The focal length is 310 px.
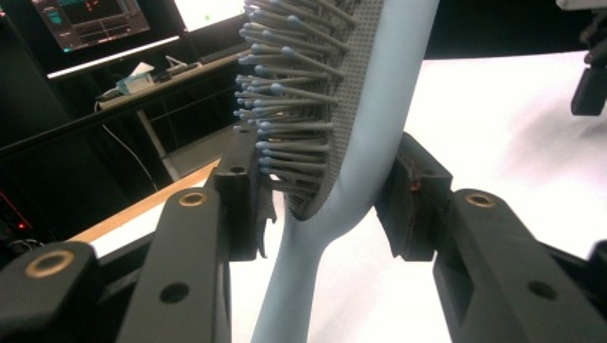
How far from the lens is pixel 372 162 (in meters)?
0.089

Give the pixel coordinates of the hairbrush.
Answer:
(365, 135)
